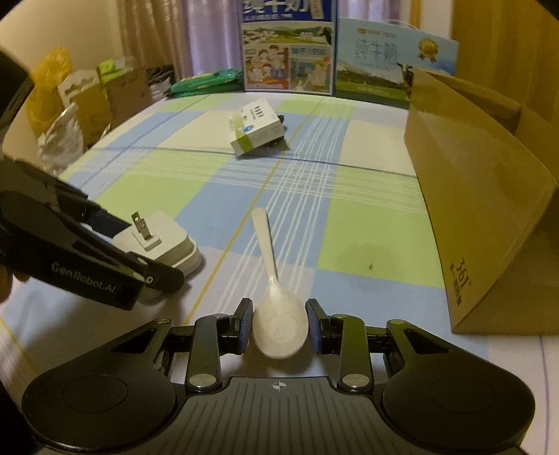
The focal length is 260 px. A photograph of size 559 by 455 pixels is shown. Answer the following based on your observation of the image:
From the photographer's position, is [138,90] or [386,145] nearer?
[386,145]

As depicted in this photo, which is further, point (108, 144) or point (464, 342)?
point (108, 144)

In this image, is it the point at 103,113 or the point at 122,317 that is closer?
the point at 122,317

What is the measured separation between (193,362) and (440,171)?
9.91 inches

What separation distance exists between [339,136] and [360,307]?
11.56 inches

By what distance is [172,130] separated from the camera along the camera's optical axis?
0.43 metres

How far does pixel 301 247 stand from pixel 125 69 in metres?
1.52

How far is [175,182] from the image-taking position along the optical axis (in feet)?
0.98

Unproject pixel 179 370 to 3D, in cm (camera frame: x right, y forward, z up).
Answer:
(-5.8, 13.3, -7.6)

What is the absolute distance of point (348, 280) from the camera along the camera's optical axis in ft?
0.63

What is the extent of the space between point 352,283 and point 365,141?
26.5 centimetres

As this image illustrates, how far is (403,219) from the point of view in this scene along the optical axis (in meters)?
0.24

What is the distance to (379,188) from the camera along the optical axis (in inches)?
10.98

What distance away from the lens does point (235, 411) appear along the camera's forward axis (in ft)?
0.15

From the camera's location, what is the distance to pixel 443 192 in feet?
0.67

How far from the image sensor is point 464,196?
0.16m

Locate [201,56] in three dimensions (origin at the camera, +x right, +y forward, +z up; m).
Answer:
(-0.482, 1.303, 1.170)
